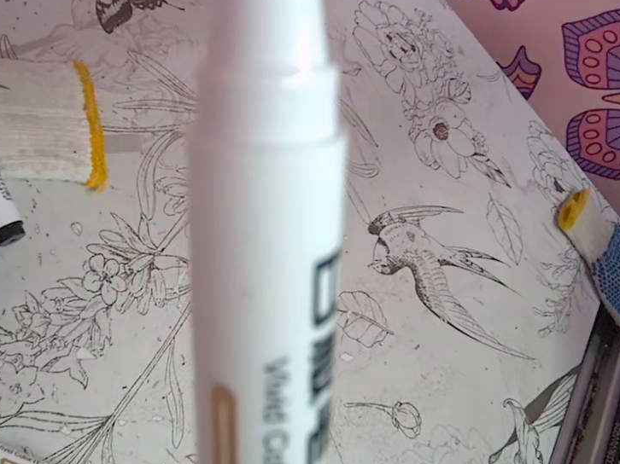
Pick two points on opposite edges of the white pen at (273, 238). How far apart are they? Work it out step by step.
Real span: about 1.2 cm
Edges: (192, 239), (341, 238)
Span in the image = sqrt((341 - 192)^2 + (239 - 238)^2) = 149 px
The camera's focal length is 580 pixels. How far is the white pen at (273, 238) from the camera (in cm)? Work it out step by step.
Distance from the camera = focal length * real span / span in the image = 580 * 1.2 / 149 = 4.7 cm
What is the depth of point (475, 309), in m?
0.41
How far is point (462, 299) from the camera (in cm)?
40.8
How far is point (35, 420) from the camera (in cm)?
23.3
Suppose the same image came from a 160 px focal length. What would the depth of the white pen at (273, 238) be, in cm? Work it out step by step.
Distance from the camera = focal length * real span / span in the image = 160 * 1.2 / 149 = 1.3 cm
